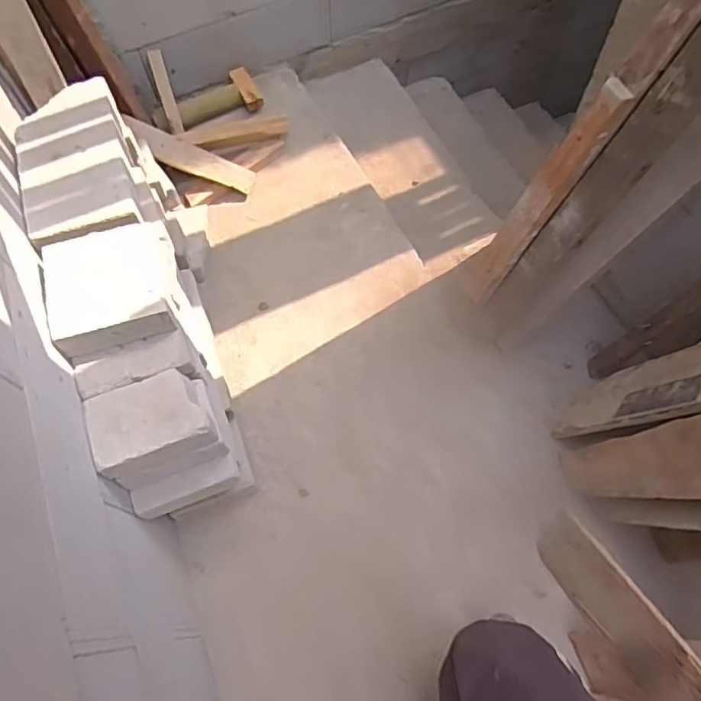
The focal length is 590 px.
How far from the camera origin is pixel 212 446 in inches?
41.56

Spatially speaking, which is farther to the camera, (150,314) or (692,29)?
(150,314)

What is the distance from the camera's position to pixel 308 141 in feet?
6.437

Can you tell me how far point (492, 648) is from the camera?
2.378 ft

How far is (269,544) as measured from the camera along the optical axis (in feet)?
4.422

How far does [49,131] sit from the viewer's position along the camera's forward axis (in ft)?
3.874

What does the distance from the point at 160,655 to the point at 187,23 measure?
159.3cm

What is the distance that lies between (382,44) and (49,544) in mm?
1959

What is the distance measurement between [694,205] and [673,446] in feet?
1.435

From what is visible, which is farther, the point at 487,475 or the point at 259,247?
the point at 259,247

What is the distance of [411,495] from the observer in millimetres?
1418

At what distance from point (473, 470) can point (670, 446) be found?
51.7cm

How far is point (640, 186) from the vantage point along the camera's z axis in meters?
1.142

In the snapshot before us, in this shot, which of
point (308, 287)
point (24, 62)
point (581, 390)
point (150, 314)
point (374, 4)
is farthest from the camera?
point (374, 4)

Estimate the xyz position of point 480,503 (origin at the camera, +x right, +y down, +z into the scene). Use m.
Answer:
(0.312, 0.367, 1.413)

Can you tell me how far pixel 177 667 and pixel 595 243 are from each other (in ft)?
3.697

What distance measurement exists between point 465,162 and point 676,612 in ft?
5.600

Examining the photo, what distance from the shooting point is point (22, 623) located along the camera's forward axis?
2.056 ft

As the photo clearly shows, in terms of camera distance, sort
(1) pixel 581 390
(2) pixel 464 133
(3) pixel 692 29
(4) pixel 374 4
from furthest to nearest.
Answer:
(2) pixel 464 133, (4) pixel 374 4, (1) pixel 581 390, (3) pixel 692 29

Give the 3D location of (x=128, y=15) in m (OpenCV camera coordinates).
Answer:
(-0.590, -0.891, 1.567)

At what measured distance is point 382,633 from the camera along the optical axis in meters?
1.316

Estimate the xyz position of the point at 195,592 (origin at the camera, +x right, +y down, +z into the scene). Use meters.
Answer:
(-0.337, 0.526, 1.278)

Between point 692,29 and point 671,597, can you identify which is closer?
point 692,29
